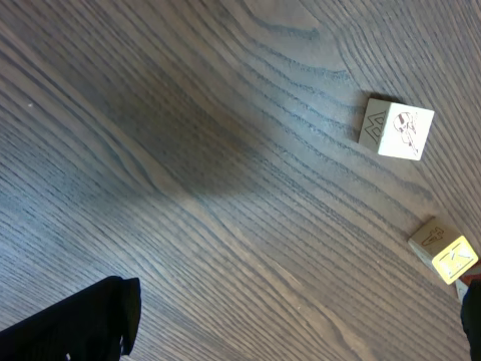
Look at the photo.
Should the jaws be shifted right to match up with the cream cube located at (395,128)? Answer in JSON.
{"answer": true}

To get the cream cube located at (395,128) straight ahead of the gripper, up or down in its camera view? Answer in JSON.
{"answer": "up"}

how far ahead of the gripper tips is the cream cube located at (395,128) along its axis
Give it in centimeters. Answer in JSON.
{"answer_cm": 11.3}

